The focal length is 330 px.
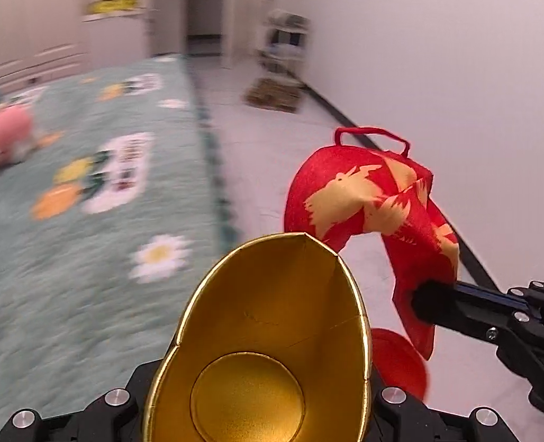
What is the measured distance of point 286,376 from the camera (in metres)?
0.09

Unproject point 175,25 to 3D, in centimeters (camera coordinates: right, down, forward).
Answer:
(-101.6, -221.5, 305.7)

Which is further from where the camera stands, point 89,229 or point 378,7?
point 378,7

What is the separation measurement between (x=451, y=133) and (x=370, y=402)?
1.44 m

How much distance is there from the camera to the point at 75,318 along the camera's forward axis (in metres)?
0.31

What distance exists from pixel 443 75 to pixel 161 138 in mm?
1210

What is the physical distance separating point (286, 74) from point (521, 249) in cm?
245.6

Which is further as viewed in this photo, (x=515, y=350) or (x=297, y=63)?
(x=297, y=63)

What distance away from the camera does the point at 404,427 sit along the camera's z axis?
2.39 inches

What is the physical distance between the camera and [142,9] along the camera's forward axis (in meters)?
1.66

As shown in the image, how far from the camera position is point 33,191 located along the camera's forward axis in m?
0.48

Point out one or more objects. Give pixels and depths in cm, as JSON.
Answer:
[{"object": "bed", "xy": [6, 277], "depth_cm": 33.8}, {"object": "paper cup", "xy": [260, 404], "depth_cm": 9.0}]

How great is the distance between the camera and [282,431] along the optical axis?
0.09 metres

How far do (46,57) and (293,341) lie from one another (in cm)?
239.1

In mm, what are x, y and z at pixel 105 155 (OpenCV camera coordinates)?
(-321, -136, 571)

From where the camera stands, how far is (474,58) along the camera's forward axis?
98.3 cm

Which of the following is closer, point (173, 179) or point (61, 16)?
point (173, 179)

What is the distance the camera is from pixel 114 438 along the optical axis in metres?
0.06
